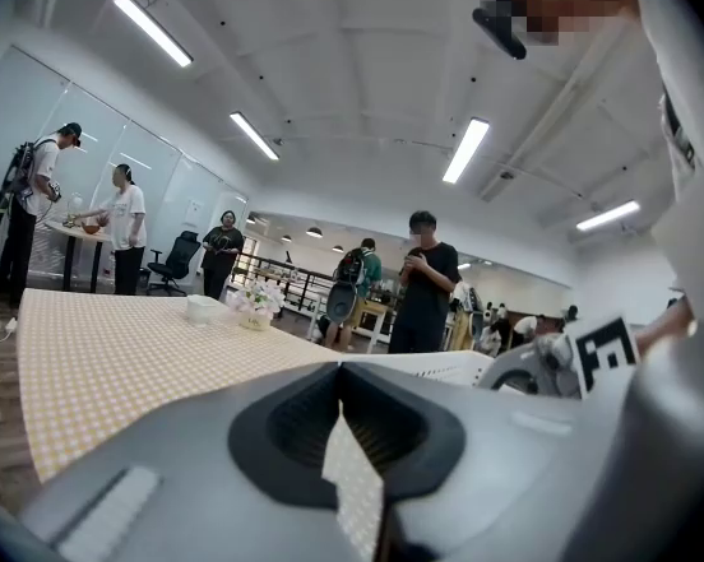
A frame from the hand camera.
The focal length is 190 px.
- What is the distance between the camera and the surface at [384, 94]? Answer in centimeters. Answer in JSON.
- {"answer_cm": 206.6}
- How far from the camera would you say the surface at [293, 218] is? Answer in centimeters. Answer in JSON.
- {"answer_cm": 413.1}
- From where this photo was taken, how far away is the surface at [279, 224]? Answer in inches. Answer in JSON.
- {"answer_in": 216.4}
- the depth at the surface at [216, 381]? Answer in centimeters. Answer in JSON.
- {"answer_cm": 34.3}
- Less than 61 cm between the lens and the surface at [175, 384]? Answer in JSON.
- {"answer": true}
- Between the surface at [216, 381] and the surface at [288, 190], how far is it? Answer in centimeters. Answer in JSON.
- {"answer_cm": 452.7}
